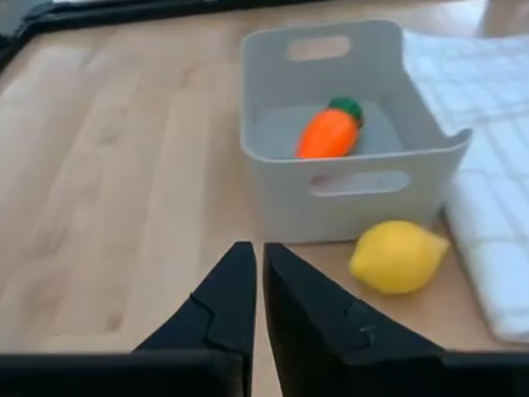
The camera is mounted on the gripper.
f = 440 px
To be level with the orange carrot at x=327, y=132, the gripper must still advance 24.1 centimeters.
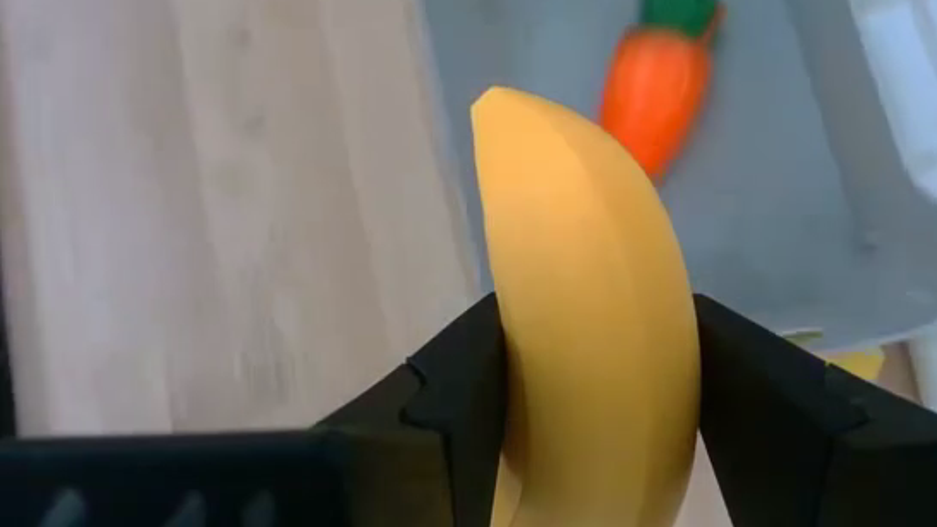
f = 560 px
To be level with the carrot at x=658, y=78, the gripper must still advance 11.2 centimeters.
